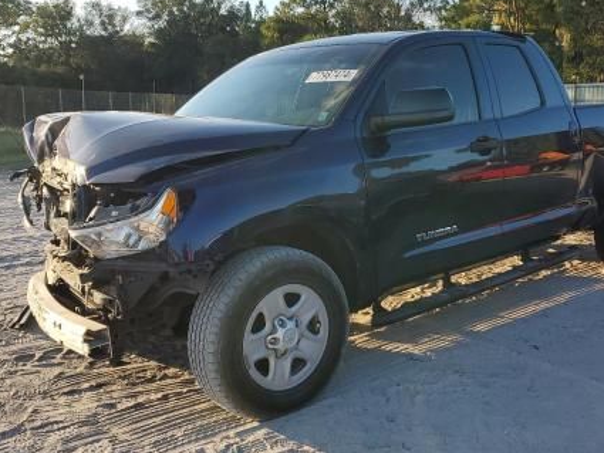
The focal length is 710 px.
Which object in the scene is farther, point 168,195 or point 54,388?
point 54,388

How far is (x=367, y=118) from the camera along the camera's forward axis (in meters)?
3.95

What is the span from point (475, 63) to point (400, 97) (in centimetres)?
107

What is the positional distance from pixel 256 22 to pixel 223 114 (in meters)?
71.5

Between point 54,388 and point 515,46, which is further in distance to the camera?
point 515,46

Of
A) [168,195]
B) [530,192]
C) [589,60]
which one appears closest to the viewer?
[168,195]

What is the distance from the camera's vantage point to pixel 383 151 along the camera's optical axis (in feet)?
13.1

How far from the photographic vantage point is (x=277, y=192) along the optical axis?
3.54m

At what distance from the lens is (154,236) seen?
130 inches

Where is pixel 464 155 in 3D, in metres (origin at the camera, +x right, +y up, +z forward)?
(1.02, 0.45, 4.42)

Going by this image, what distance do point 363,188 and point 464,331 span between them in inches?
58.7

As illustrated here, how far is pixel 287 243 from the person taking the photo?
382cm

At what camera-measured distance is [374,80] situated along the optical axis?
13.4 ft

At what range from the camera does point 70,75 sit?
5942 cm

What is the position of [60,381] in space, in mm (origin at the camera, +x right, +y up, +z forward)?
(-1361, -876, 4136)

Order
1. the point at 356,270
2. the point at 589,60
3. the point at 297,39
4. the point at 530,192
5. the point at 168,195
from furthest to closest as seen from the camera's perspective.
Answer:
the point at 297,39, the point at 589,60, the point at 530,192, the point at 356,270, the point at 168,195

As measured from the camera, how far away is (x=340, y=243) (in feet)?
12.7

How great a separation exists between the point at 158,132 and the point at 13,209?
7746mm

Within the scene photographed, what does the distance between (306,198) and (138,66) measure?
66.2 meters

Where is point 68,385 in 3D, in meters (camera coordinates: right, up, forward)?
(-1.29, -0.89, 4.08)

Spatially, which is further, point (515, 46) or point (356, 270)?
point (515, 46)

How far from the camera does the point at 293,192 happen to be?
3.59m

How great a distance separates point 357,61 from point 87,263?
1.94 metres
